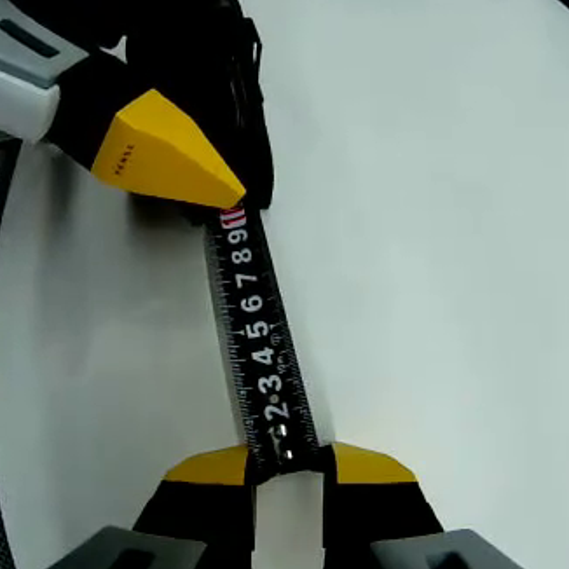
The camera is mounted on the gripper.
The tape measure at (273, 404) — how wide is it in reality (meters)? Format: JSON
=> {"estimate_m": 0.022}
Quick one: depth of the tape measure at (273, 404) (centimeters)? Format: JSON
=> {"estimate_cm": 10.9}
